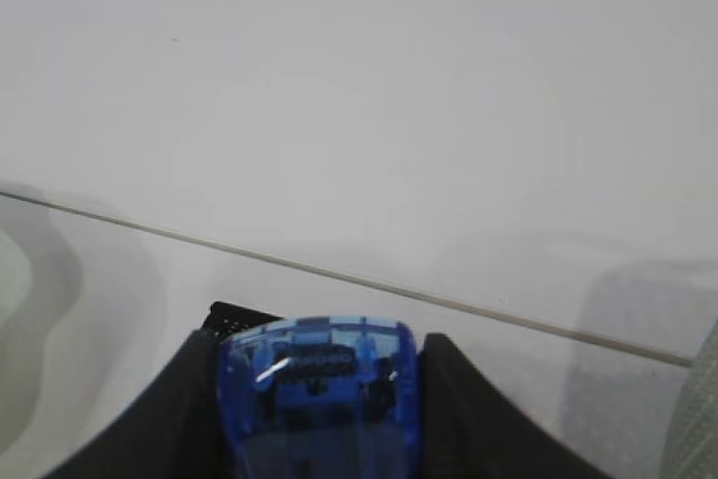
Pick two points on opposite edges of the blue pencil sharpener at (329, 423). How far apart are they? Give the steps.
Physical span ~ 3.4 cm
Endpoints: (224, 431), (419, 417)
Apparent span = sqrt((419 - 224)**2 + (431 - 417)**2) = 196 px
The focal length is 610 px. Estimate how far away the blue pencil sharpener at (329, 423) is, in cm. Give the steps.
Distance from the camera = focal length * physical span / apparent span = 610 * 3.4 / 196 = 10.6 cm
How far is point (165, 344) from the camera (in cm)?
28.6
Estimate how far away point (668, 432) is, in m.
0.22
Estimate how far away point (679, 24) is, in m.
0.42
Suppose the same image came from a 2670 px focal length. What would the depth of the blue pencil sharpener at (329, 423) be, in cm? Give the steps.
Distance from the camera = focal length * physical span / apparent span = 2670 * 3.4 / 196 = 46.3 cm
